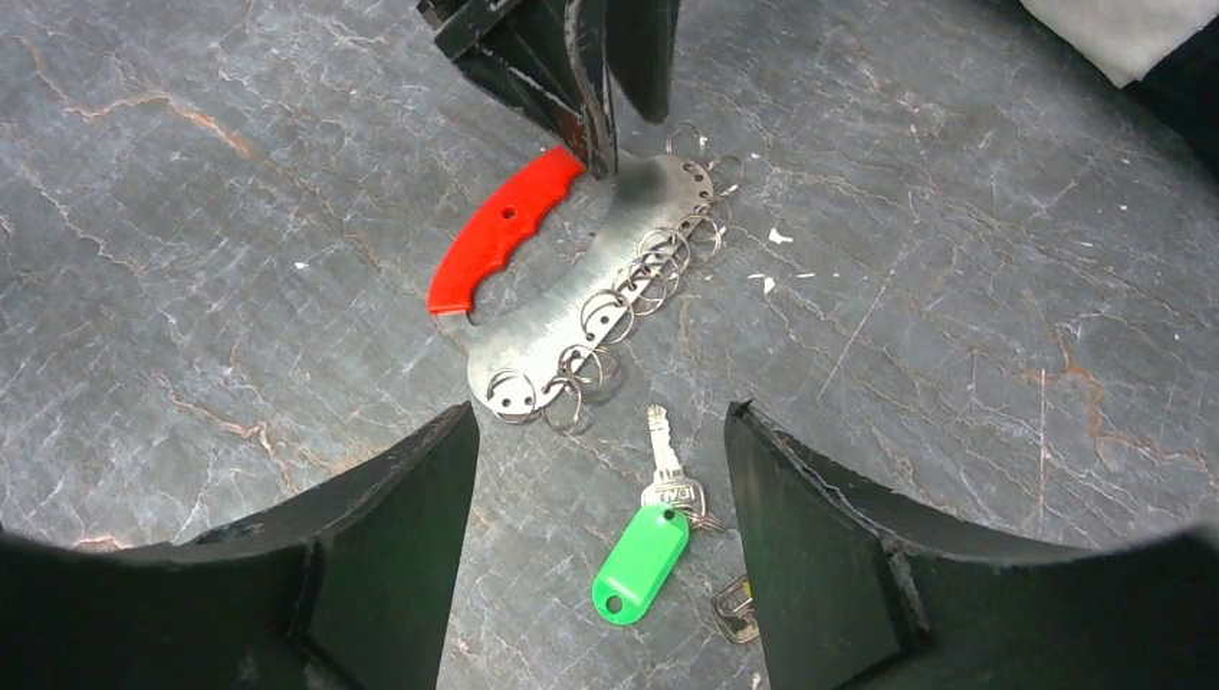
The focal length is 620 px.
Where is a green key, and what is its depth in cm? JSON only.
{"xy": [649, 546], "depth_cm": 23.4}
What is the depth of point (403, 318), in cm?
28.4
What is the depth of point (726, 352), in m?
0.266
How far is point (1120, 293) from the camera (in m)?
0.262
